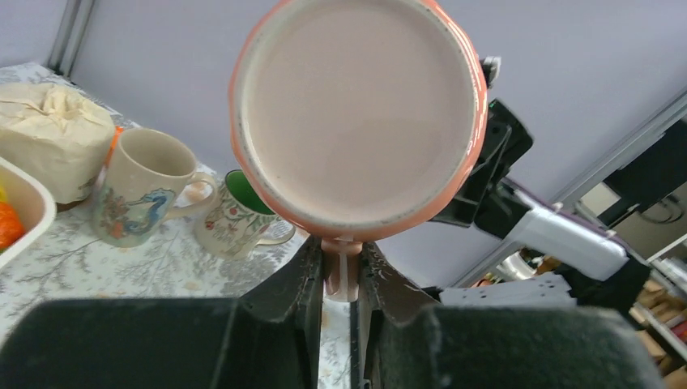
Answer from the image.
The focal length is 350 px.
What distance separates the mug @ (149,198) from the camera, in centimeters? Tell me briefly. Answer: It's roughly 41.4 cm from the lens.
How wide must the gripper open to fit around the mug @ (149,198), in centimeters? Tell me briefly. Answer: 13.4 cm
